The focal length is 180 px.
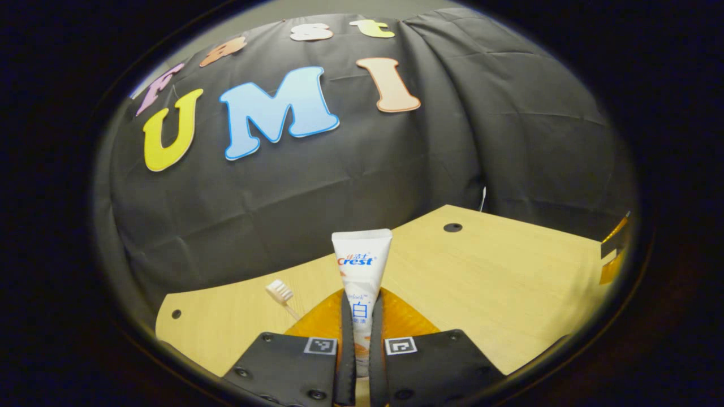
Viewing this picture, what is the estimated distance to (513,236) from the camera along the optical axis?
382 mm

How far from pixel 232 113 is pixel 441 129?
819mm

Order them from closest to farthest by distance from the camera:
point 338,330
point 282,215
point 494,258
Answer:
point 338,330 < point 494,258 < point 282,215

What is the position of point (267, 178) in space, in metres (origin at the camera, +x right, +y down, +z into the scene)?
(-0.300, -0.103, 0.507)

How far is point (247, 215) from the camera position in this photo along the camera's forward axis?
0.493 metres

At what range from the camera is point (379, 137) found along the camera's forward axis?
2.030 feet

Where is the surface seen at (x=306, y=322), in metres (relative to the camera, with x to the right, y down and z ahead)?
(-0.032, 0.074, 0.080)

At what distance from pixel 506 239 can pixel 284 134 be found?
76.3 cm

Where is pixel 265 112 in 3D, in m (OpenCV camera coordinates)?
(-0.326, -0.361, 0.466)

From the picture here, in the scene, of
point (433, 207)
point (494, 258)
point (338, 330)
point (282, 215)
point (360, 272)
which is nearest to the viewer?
point (338, 330)

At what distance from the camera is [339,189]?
1.985ft

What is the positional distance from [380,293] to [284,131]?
59.1 centimetres

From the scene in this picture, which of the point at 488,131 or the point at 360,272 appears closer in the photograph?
the point at 360,272

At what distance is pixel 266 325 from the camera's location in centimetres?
26.3

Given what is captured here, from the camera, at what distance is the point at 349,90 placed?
558 mm

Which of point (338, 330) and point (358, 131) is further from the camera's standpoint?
point (358, 131)

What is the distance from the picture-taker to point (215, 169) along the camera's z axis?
42.7 centimetres

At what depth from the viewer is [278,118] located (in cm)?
48.9

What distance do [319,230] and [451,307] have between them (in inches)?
18.92

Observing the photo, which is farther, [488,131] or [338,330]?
[488,131]

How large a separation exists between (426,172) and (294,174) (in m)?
0.510

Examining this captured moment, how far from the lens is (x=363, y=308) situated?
0.101 m

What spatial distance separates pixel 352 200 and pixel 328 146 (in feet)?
0.747
